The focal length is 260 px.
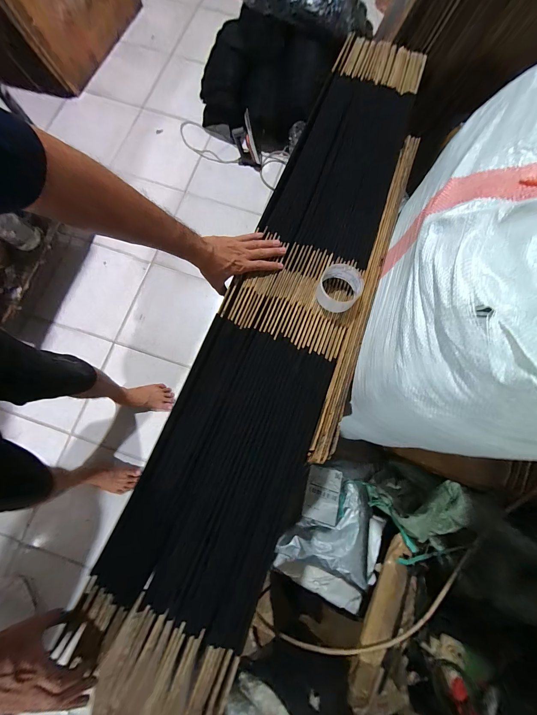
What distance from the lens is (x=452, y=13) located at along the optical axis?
28.71 inches

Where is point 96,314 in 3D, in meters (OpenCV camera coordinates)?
(-0.766, -0.194, 1.165)

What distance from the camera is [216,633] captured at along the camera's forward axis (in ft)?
1.36

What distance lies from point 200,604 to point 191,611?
17 millimetres

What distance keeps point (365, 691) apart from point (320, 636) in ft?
0.87

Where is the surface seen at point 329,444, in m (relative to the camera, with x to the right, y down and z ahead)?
(0.109, 0.157, 0.470)

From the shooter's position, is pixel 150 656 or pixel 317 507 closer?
pixel 150 656

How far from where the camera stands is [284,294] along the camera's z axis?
537 mm

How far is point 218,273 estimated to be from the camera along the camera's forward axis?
0.51m

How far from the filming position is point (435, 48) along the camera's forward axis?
81.2 centimetres

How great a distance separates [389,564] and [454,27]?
1.47m

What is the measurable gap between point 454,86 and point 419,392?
119.9 cm

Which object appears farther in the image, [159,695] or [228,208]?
[228,208]

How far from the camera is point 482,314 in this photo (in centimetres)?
25.4

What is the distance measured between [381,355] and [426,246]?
0.16 meters

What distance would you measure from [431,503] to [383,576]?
201mm

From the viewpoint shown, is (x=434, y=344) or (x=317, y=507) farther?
(x=317, y=507)

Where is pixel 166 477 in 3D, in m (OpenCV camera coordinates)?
(-0.186, 0.218, 0.476)

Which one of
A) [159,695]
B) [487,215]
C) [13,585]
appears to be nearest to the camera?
[487,215]

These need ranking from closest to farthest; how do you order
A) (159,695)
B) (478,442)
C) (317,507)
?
(478,442) → (159,695) → (317,507)

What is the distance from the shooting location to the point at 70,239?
1.20 m

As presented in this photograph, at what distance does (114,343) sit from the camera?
1.13 m

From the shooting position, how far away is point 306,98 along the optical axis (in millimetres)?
1122
